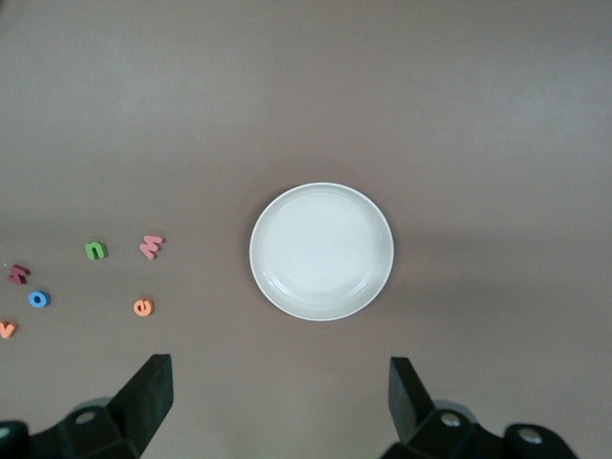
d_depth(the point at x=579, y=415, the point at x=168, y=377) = 44.4 centimeters
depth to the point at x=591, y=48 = 48.0 centimeters
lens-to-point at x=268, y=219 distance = 50.8 centimeters
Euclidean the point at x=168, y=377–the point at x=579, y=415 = 70.7 centimeters
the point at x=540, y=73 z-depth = 48.5 centimeters
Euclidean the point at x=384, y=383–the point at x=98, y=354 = 45.0 centimeters
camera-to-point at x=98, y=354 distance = 56.9 centimeters
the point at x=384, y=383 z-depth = 58.1 centimeters
